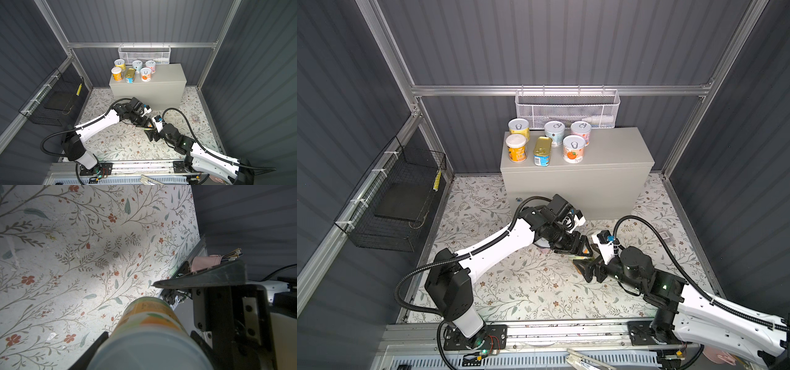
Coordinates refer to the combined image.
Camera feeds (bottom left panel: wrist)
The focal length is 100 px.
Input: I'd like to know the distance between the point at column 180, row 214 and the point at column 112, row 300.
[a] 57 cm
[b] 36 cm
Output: [b] 36 cm
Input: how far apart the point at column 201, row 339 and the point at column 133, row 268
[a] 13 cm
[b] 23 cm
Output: [b] 23 cm
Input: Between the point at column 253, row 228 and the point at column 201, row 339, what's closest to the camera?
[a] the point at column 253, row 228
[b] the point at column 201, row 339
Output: [b] the point at column 201, row 339
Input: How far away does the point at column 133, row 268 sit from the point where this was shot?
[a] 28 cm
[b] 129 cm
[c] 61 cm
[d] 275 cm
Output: [a] 28 cm
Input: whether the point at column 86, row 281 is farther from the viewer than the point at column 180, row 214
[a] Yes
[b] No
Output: [b] No
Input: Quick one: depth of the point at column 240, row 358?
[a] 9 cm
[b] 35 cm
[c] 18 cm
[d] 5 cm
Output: [a] 9 cm
